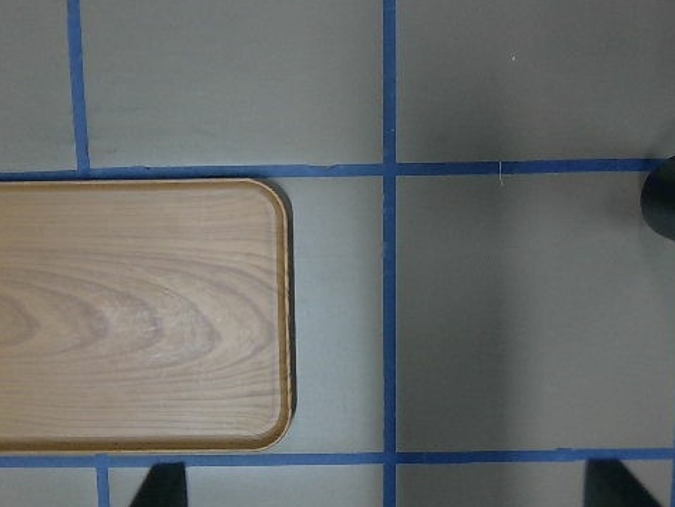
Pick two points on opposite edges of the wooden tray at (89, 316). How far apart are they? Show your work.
Real size ≈ 22.2 cm
Opposite edges: (93, 183), (97, 450)
Size in pixels = √((97 - 93)² + (450 - 183)²) = 267 px
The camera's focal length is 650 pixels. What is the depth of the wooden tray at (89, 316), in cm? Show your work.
Distance from the camera = focal length · real size / size in pixels = 650 · 22.2 / 267 = 54.0 cm
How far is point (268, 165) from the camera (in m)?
0.513
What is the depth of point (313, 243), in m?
0.521
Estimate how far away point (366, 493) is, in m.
0.547
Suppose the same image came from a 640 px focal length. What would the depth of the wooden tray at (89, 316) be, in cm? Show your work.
Distance from the camera = focal length · real size / size in pixels = 640 · 22.2 / 267 = 53.2 cm
